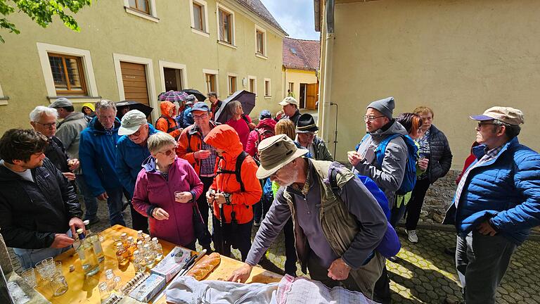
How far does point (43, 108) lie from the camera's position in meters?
2.94

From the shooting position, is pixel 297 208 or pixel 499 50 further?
pixel 499 50

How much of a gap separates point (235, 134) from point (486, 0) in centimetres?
587

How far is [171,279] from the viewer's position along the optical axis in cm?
166

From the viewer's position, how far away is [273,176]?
4.95ft

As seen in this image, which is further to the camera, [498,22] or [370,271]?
[498,22]

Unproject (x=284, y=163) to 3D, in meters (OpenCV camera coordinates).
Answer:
(0.09, 0.07, 1.42)

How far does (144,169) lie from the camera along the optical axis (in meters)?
2.24

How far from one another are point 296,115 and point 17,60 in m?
6.47

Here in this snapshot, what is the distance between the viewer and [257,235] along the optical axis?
184cm

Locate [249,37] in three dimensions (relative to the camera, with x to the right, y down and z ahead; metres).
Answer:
(-1.26, -7.18, 14.92)

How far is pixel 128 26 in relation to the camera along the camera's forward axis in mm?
7703

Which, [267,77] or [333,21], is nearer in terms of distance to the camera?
[333,21]

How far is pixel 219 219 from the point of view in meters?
2.72

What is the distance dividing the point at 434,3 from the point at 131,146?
243 inches

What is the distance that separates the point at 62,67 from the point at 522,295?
32.6 feet

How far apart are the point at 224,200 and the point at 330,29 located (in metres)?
4.43

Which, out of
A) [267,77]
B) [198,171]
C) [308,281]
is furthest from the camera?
[267,77]

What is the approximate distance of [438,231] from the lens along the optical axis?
12.9ft

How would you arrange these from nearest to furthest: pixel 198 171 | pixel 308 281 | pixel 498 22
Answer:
pixel 308 281
pixel 198 171
pixel 498 22

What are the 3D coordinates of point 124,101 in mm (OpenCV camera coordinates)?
(-3774, -1307, 6168)

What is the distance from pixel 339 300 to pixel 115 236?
2.02 meters

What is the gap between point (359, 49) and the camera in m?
5.30
